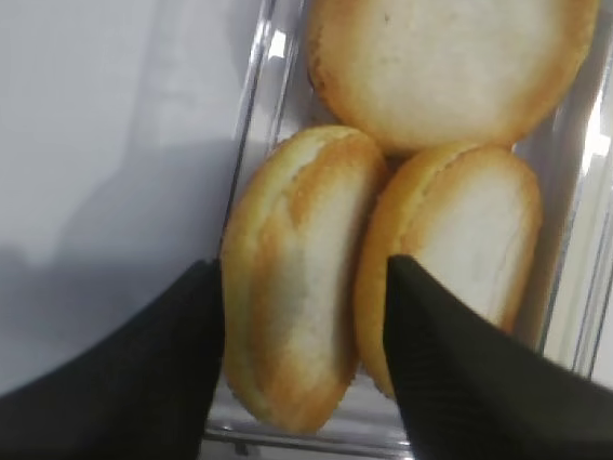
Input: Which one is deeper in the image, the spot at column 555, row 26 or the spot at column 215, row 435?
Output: Of the spot at column 215, row 435 and the spot at column 555, row 26, the more distant from the viewpoint is the spot at column 215, row 435.
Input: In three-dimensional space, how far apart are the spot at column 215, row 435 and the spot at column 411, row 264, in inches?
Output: The spot at column 215, row 435 and the spot at column 411, row 264 are 5.6 in apart.
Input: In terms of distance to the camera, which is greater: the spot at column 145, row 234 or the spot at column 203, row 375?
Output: Between the spot at column 145, row 234 and the spot at column 203, row 375, the greater distance from the camera belongs to the spot at column 145, row 234.
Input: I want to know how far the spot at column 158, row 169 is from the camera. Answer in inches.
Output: Seen from the camera, the spot at column 158, row 169 lies at a depth of 8.0 in.
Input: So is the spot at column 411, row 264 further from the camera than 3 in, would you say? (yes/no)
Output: yes
